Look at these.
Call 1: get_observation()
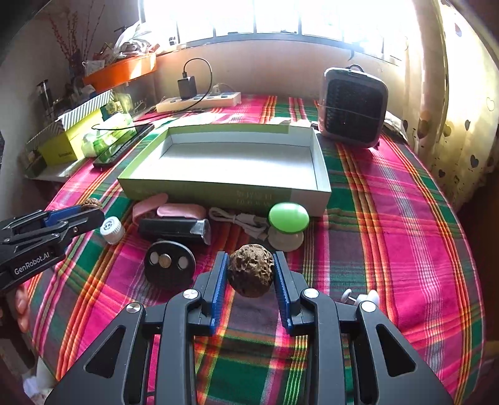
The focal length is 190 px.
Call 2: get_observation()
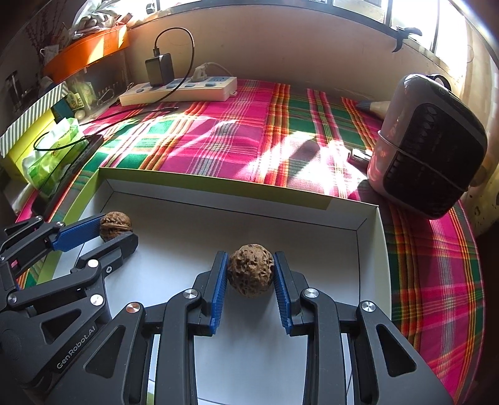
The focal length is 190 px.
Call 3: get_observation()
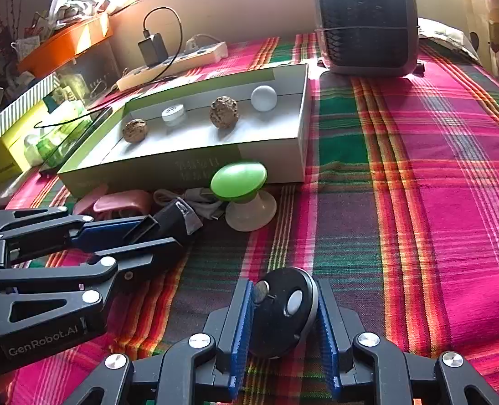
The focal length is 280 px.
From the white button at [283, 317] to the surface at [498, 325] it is eleven centimetres.
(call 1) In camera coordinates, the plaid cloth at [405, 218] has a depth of eighteen centimetres.
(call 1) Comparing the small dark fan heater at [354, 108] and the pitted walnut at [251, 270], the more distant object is the small dark fan heater.
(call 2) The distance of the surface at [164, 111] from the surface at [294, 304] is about thirty-three centimetres.
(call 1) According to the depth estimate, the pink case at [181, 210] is seventeen centimetres from the camera.
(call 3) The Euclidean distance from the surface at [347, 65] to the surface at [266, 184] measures twenty centimetres.
